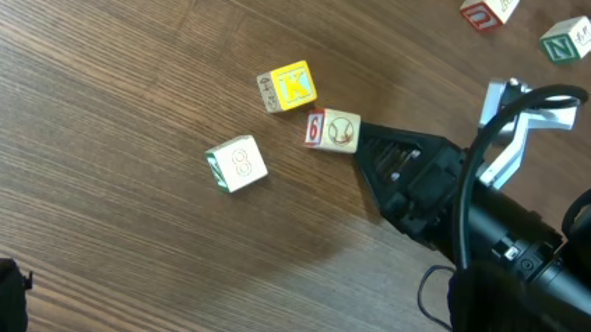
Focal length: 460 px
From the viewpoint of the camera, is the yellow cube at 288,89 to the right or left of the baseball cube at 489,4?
Left.
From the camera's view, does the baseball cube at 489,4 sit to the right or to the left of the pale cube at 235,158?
Right.
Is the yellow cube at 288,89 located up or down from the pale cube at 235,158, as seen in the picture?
Up.
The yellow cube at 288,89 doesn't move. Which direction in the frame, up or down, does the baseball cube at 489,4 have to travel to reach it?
Down.
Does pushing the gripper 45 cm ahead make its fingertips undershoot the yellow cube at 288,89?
No.
